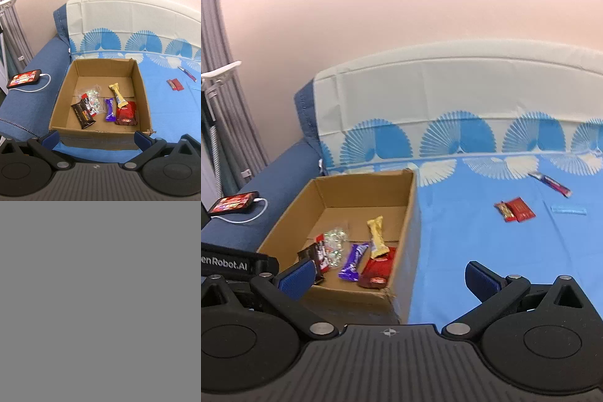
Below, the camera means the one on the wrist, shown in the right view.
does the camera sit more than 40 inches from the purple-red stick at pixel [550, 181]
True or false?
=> false
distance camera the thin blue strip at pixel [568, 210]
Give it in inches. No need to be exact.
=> Close to 19 inches.
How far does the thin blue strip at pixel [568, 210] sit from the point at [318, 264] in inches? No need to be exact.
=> That's roughly 24 inches.
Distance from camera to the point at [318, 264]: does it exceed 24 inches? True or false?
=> false
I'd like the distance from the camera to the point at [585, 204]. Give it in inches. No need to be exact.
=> 19 inches, roughly.
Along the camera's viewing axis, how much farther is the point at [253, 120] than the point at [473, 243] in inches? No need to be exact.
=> 20 inches.
